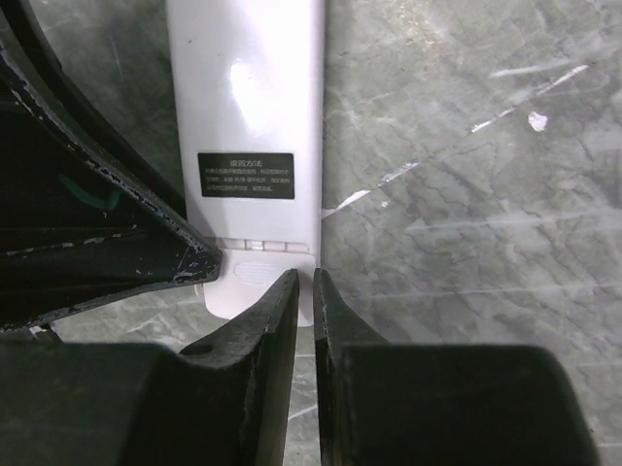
What distance separates the surface at 182,98 from the camera?
[a] 138 millimetres
[b] 240 millimetres
[a] 138 millimetres
How distant is the surface at 325,213 from the surface at 158,281?
[a] 114 millimetres
[b] 69 millimetres
[b] 69 millimetres
What depth does the camera see the surface at 106,78 at?
[a] 86 millimetres
[b] 164 millimetres
[c] 45 millimetres
[b] 164 millimetres
Please compute the straight-line distance between the surface at 30,83 and the surface at 182,98.
[a] 131 millimetres
[b] 198 millimetres
[c] 86 millimetres
[d] 57 millimetres
[d] 57 millimetres
